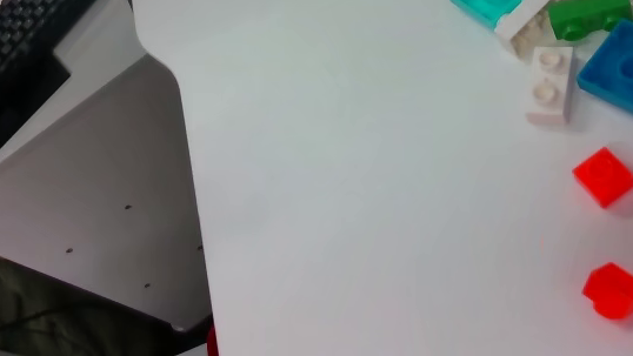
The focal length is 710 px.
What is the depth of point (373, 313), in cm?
29.1
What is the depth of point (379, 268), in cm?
29.9
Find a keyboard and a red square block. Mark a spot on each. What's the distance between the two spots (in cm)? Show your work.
Keyboard: at (5, 71), depth ≈ 81.7 cm
Red square block: at (604, 176), depth ≈ 26.6 cm
Offset in the image plane ≈ 46.9 cm
Depth offset = 81.7 - 26.6 = 55.1 cm
Distance = √(offset in the image plane² + depth offset²) = √(46.9² + 55.1²) = 72.4 cm
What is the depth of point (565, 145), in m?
0.289
